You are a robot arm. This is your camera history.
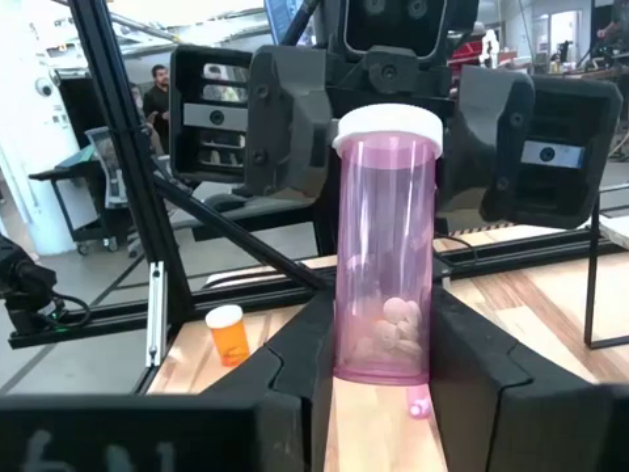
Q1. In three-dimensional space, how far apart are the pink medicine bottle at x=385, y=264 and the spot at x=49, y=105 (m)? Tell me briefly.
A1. Somewhere around 4.59 meters.

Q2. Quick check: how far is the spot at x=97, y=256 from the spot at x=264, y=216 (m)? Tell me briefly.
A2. Around 3.34 meters.

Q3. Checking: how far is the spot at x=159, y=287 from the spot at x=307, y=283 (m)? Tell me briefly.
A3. About 0.22 meters, straight-line.

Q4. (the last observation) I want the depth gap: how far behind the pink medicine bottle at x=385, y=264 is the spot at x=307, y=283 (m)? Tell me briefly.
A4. 0.58 meters, approximately.

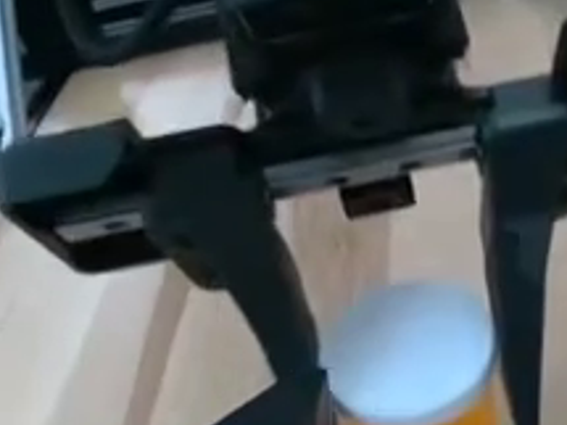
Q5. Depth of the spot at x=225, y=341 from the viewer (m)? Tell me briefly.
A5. Approximately 0.35 meters.

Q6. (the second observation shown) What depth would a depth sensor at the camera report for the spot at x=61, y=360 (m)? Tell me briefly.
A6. Close to 0.38 meters.

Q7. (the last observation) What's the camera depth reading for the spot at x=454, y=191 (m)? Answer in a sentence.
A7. It's 0.39 meters away.

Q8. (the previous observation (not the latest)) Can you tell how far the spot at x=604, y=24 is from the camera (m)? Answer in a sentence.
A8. It's about 3.86 meters away.

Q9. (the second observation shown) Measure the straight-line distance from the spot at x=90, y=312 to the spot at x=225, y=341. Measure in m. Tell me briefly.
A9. Just about 0.08 meters.

